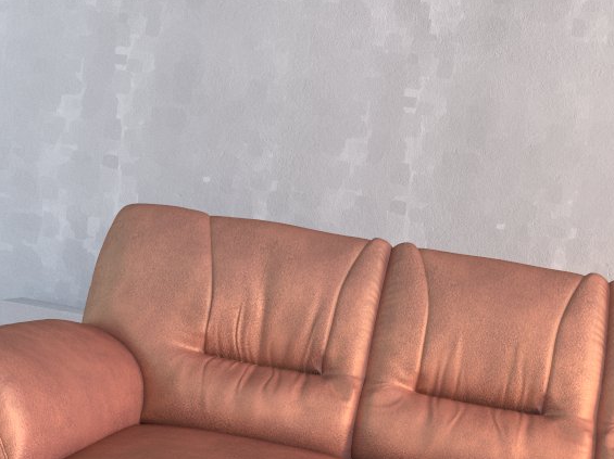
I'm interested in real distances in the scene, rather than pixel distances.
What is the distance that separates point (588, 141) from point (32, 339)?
203cm

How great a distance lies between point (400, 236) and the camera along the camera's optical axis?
3355 millimetres

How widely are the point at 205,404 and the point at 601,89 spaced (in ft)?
5.95

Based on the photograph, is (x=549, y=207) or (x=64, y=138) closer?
(x=549, y=207)

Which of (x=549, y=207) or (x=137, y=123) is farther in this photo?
(x=137, y=123)

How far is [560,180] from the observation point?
10.7 feet

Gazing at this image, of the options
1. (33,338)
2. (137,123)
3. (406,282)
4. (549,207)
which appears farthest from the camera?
(137,123)

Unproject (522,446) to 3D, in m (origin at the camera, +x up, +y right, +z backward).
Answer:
(-0.49, 0.49, -2.15)

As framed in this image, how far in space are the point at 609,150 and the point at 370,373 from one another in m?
1.41

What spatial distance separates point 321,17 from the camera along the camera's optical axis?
342cm

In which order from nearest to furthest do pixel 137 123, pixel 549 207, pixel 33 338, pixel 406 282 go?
pixel 33 338 → pixel 406 282 → pixel 549 207 → pixel 137 123

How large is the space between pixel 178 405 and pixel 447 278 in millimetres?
722

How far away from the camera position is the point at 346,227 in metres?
3.39

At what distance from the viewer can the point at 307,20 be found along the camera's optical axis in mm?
3425

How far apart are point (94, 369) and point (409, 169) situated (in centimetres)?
157

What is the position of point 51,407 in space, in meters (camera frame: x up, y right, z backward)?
(-0.34, -0.49, -1.85)

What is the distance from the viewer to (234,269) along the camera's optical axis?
241 cm

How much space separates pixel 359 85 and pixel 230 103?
460 millimetres

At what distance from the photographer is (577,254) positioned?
3.26 metres

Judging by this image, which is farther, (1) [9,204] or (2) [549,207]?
(1) [9,204]

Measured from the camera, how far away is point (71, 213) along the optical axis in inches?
140

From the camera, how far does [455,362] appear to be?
7.48ft

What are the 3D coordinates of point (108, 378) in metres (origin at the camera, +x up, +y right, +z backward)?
(-0.33, -0.45, -2.17)
